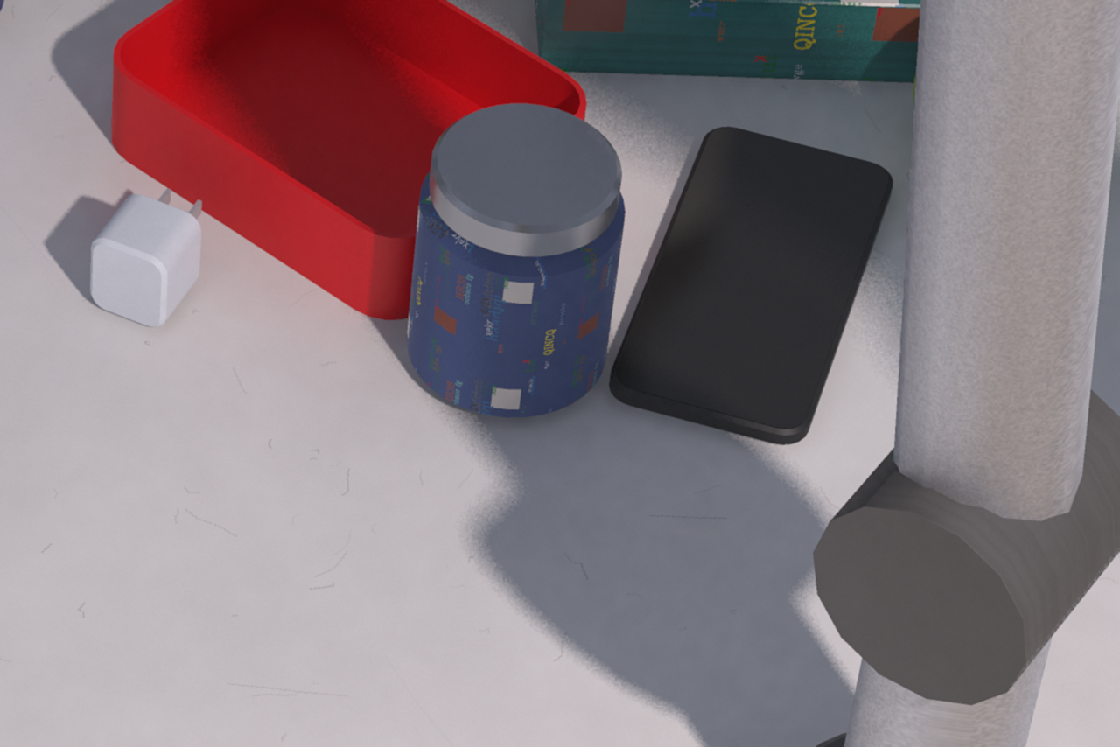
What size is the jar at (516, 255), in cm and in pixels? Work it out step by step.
Real size ≈ 11.2 cm
Edge pixels: (501, 416), (532, 104)
Size in the image = √((532 - 501)² + (416 - 104)²) = 314 px
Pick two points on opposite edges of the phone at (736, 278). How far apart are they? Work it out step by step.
Real size ≈ 7.5 cm
Edge pixels: (658, 251), (847, 317)
Size in the image = √((847 - 658)² + (317 - 251)²) = 200 px
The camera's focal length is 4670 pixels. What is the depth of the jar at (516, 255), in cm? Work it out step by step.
Distance = focal length × real size / size in the image = 4670 × 11.2 / 314 = 166.6 cm
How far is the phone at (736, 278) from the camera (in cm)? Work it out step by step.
Distance = focal length × real size / size in the image = 4670 × 7.5 / 200 = 175.1 cm
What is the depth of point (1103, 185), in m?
1.310
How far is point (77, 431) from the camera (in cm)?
165.6
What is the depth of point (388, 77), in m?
1.800
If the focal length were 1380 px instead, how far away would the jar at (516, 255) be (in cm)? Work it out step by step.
Distance = focal length × real size / size in the image = 1380 × 11.2 / 314 = 49.2 cm
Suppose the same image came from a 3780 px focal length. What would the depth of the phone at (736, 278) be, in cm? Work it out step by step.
Distance = focal length × real size / size in the image = 3780 × 7.5 / 200 = 141.8 cm
